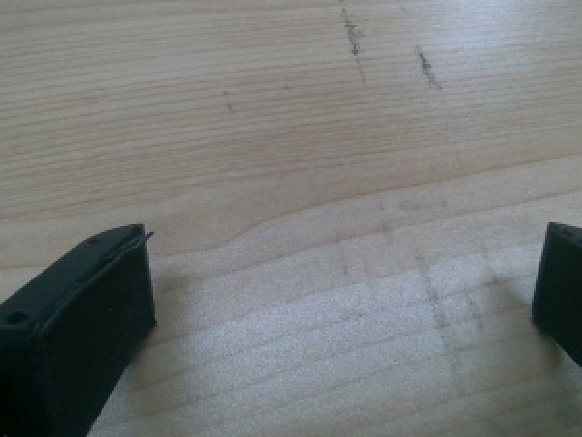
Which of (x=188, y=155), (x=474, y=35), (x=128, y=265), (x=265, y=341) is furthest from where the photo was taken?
(x=474, y=35)

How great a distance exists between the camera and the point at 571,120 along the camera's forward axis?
0.409 ft

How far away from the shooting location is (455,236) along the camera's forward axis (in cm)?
10.8

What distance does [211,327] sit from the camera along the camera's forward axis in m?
0.099

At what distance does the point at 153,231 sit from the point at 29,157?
0.046 m

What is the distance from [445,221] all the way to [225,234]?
58 mm

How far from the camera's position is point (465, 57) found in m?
0.137

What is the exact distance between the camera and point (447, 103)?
12.8cm

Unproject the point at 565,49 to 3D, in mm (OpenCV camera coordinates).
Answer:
(92, -57, 138)

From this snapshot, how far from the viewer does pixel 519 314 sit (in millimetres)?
99

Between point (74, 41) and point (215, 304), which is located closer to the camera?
point (215, 304)

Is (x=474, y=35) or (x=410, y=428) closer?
(x=410, y=428)

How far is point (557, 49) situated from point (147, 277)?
14.7 centimetres

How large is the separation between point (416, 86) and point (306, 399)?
0.321ft

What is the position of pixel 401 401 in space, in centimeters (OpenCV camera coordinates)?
(2.4, 4.0, 9.1)

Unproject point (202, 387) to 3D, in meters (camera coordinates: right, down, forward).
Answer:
(-0.020, 0.038, 0.093)

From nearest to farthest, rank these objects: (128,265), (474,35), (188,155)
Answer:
1. (128,265)
2. (188,155)
3. (474,35)

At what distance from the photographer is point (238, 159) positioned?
0.121 meters

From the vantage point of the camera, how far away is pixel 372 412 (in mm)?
90

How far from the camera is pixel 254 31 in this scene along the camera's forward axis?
5.68 inches

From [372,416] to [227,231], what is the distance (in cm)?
5.6

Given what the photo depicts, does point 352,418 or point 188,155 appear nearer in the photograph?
point 352,418

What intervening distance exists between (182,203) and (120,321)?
0.046 m
